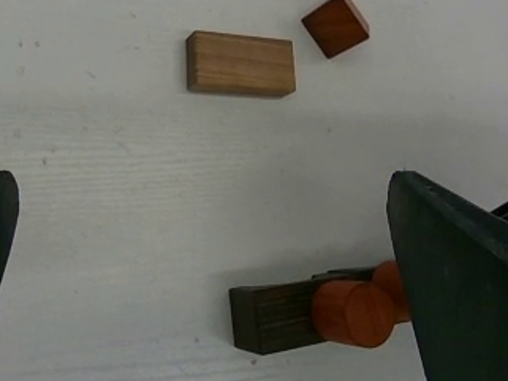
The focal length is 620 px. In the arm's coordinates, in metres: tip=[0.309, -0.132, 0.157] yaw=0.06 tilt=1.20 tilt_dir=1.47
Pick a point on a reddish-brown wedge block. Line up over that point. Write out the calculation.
Reddish-brown wedge block: pixel (337, 27)
Where the gripper would land: (77, 264)
Error right in the picture ≈ 0.136 m
Error up in the picture ≈ 0.137 m
Picture right, in the arm's axes = (cos(yaw), sin(yaw)) = (cos(0.06), sin(0.06)) = (0.998, 0.060)
Picture up, in the arm's axes = (-sin(yaw), cos(yaw)) = (-0.060, 0.998)
Move = error right * picture right + error up * picture up = 0.136 * (0.998, 0.060) + 0.137 * (-0.060, 0.998) = (0.128, 0.145) m
New position = tip + move = (0.309, -0.132) + (0.128, 0.145) = (0.437, 0.013) m
Distance to move = sqrt(0.128^2 + 0.145^2) = 0.193 m
Lined up before the move (within 0.02 m)? 0.193 >= 0.02, so no
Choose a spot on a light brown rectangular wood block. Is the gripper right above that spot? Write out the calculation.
Light brown rectangular wood block: pixel (228, 64)
Where the gripper would land: (77, 264)
Error right in the picture ≈ 0.069 m
Error up in the picture ≈ 0.105 m
Picture right, in the arm's axes = (cos(yaw), sin(yaw)) = (cos(0.06), sin(0.06)) = (0.998, 0.060)
Picture up, in the arm's axes = (-sin(yaw), cos(yaw)) = (-0.060, 0.998)
Move = error right * picture right + error up * picture up = 0.069 * (0.998, 0.060) + 0.105 * (-0.060, 0.998) = (0.063, 0.109) m
New position = tip + move = (0.309, -0.132) + (0.063, 0.109) = (0.372, -0.023) m
Distance to move = sqrt(0.063^2 + 0.109^2) = 0.126 m
Lined up (within 0.02 m)? 0.126 >= 0.02, so no
